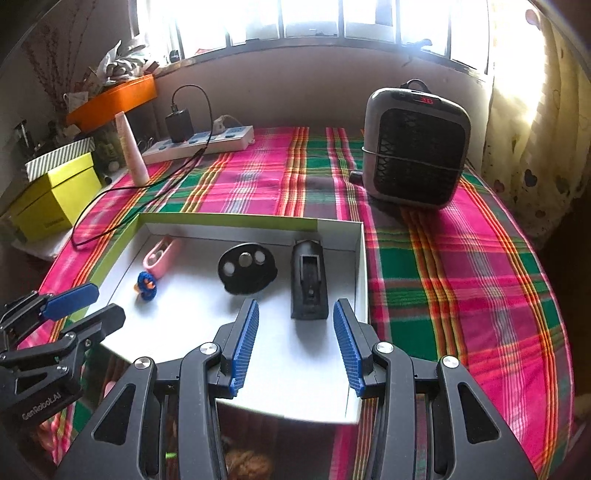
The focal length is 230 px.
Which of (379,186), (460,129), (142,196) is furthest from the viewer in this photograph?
(142,196)

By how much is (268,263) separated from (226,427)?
12.9cm

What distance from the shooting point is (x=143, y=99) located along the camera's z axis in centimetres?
39.3

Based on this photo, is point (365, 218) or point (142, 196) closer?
point (365, 218)

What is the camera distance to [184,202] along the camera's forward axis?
0.911ft

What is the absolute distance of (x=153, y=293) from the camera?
17.8 cm

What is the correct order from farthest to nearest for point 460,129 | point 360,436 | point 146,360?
point 460,129, point 360,436, point 146,360

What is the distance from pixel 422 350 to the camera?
0.447 ft

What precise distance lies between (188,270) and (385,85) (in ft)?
1.789

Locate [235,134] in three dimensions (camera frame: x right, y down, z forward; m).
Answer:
(-0.107, -0.212, 0.377)

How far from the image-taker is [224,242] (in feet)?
0.714

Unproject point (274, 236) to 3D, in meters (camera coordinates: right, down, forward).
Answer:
(-0.017, -0.011, 0.202)

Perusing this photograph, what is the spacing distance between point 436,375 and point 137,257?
0.277 m

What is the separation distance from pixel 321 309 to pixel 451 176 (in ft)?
0.630

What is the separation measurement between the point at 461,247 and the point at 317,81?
46.3 cm

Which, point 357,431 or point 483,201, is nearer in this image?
point 357,431

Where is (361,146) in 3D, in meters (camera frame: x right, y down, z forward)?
(0.124, -0.185, 0.371)

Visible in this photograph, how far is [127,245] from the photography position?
0.201 meters

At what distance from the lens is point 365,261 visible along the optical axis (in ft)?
0.493

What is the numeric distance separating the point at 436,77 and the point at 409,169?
1.394 feet

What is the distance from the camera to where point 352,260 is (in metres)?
0.194

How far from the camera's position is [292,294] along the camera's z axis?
163 millimetres

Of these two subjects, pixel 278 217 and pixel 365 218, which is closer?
pixel 278 217
